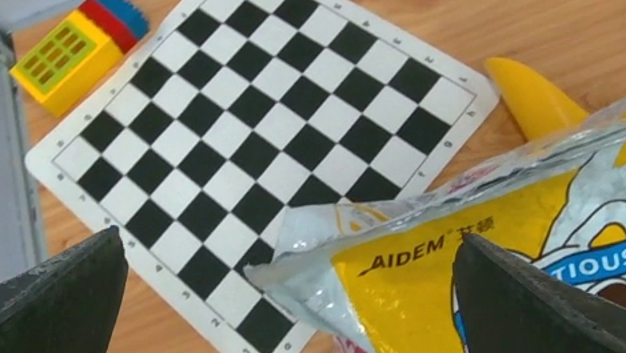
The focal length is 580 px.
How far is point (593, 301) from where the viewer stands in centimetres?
10.3

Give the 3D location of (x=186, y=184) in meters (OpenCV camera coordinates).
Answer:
(-0.120, 0.008, 0.541)

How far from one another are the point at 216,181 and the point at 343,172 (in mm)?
119

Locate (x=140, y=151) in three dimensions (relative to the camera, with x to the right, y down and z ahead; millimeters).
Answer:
(-170, -25, 562)

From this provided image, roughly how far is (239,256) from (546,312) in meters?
0.425

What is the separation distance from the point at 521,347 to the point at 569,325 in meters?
0.020

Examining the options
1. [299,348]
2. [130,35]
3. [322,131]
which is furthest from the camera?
[130,35]

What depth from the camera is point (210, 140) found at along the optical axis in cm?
55.4

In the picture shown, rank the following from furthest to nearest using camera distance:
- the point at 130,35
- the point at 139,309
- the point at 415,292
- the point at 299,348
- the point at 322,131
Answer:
the point at 130,35
the point at 322,131
the point at 139,309
the point at 299,348
the point at 415,292

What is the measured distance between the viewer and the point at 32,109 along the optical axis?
0.610m

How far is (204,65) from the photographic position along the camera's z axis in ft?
1.928

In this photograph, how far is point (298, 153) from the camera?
0.536 meters

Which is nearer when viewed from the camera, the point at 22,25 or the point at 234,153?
the point at 234,153

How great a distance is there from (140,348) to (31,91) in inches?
11.21

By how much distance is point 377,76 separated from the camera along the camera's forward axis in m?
0.553

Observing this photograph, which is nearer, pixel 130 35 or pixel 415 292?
pixel 415 292

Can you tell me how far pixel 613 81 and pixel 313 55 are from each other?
274 millimetres

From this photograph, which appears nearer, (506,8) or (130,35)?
(506,8)

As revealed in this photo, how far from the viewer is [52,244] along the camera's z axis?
543 millimetres

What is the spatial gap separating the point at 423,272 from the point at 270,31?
43.2 cm

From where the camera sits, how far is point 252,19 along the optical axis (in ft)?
1.967

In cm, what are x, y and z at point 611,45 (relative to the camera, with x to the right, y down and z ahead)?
(27.0, -11.8, 52.9)

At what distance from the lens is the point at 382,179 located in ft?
1.684
